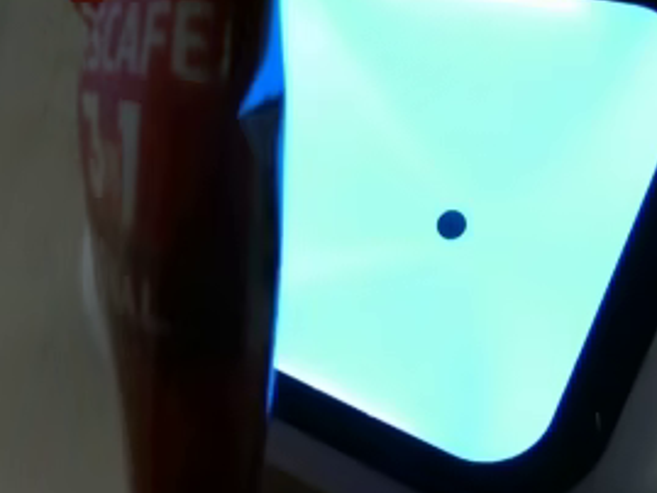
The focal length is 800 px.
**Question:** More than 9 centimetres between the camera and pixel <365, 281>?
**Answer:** yes

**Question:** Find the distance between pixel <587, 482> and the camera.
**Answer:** 10.0 centimetres

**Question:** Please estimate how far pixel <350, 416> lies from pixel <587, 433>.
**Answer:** 3.1 centimetres

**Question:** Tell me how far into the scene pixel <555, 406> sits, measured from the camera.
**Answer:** 10.3 centimetres

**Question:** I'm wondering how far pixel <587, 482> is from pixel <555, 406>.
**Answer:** 1.0 centimetres

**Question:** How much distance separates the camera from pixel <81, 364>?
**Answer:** 21.0 centimetres

